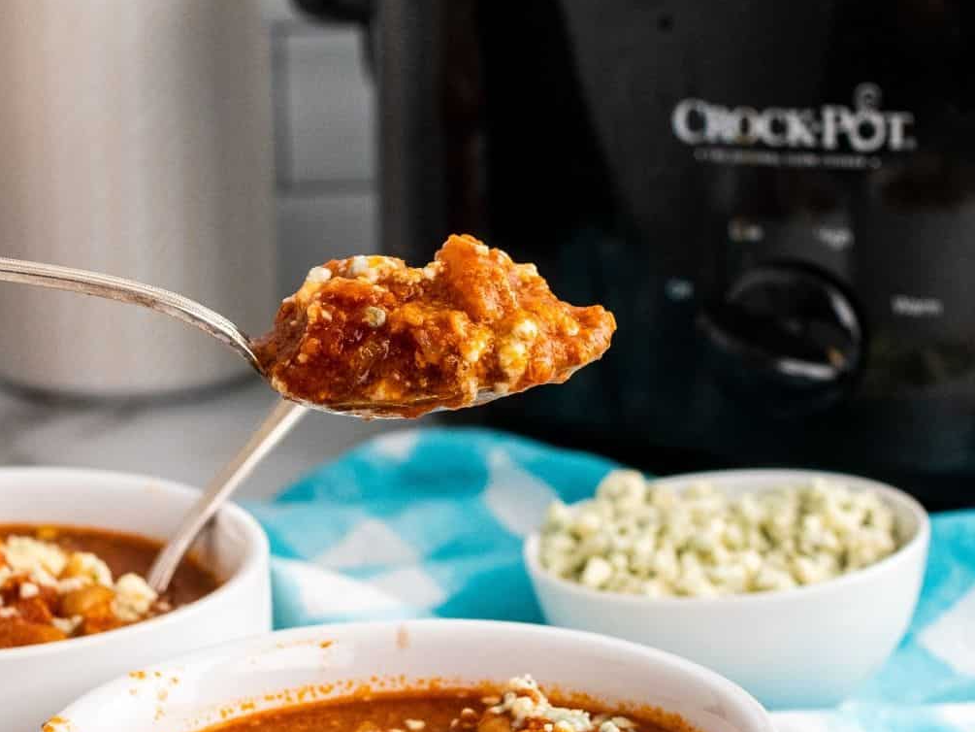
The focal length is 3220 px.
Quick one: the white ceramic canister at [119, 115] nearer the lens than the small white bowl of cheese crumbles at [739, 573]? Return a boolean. False
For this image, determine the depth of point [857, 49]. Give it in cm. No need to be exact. 83 cm
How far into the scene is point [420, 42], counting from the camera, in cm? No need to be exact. 91 cm
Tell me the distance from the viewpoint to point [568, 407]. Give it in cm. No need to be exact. 91 cm
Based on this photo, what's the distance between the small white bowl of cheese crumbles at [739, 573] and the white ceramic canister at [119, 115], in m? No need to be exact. 0.32 m
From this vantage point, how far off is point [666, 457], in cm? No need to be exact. 90 cm
